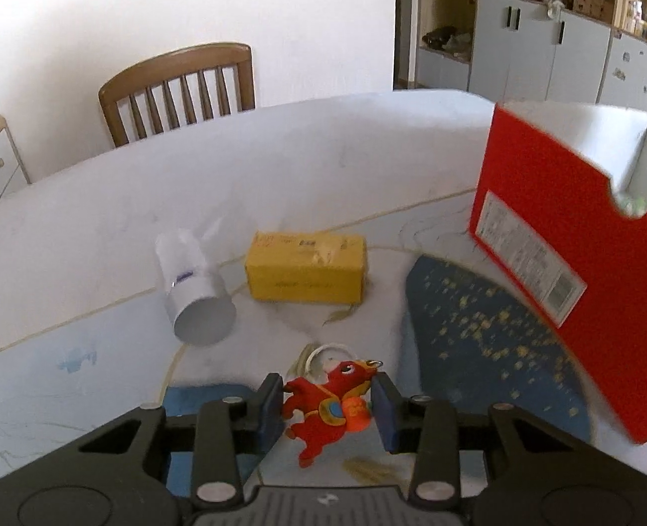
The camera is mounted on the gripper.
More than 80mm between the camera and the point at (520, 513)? no
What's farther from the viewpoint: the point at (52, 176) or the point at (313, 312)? the point at (52, 176)
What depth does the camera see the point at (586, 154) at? 272mm
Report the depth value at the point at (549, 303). 207mm
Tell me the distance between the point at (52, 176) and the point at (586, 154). 628mm
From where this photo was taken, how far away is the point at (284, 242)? 228mm
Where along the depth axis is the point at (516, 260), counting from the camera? 230mm
